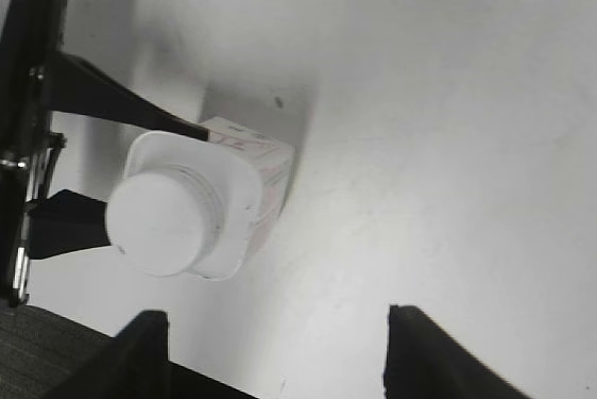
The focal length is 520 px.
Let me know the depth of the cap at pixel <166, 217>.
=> 7.3 inches
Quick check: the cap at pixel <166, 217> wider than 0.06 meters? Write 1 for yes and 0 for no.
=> 0
